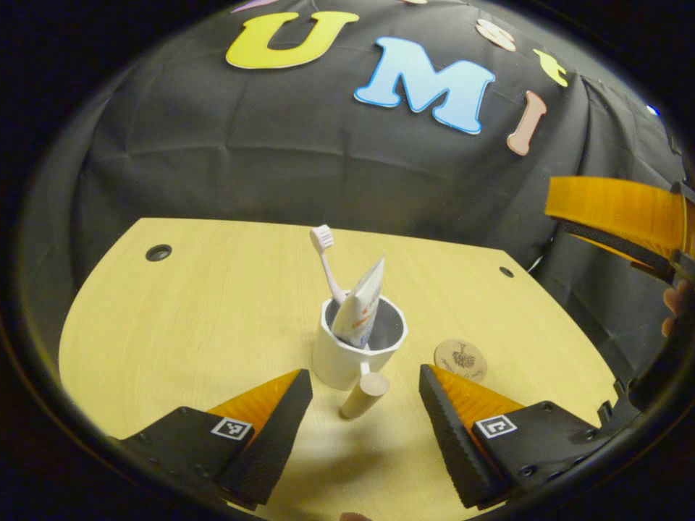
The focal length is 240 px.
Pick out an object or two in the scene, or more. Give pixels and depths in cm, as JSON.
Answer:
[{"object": "wooden tabletop", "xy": [200, 325], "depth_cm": 25.7}, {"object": "white cup", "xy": [360, 347], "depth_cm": 18.5}]

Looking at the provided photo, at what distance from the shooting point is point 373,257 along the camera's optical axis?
0.50m

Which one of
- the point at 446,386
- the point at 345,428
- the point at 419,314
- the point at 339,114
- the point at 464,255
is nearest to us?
the point at 446,386

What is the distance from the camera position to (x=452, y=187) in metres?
0.64

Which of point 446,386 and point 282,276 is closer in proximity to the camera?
point 446,386

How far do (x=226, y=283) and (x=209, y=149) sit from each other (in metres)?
0.43

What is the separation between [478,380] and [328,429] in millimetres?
220

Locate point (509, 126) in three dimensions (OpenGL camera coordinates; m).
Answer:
(0.518, 0.511, -0.495)

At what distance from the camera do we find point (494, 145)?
21.70 inches

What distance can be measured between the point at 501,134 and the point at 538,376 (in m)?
0.78

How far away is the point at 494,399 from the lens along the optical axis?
3.05 inches

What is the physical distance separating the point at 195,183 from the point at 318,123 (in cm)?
38.0

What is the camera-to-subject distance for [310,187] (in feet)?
1.95

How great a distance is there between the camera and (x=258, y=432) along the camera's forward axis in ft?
0.21

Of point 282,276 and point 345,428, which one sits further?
point 282,276

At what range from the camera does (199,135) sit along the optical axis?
0.43 metres

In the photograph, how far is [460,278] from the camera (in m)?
0.49

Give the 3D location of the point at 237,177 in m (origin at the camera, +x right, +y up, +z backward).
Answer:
(-0.300, 0.255, -0.539)
